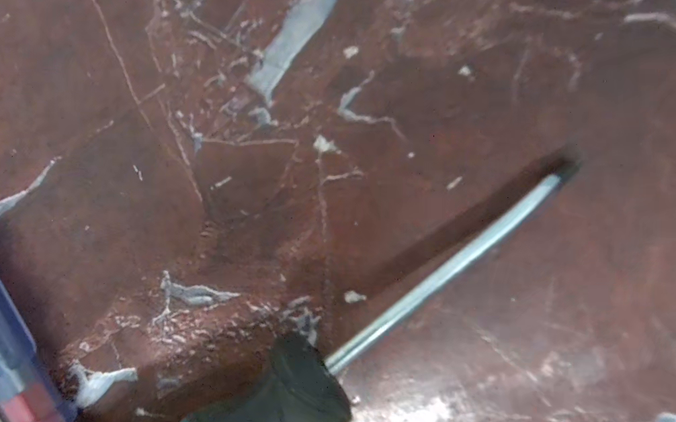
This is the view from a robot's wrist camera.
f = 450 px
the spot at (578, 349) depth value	13.7 centimetres
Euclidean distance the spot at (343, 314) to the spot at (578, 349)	6.1 centimetres
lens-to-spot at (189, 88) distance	12.4 centimetres
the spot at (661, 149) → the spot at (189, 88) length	11.7 centimetres
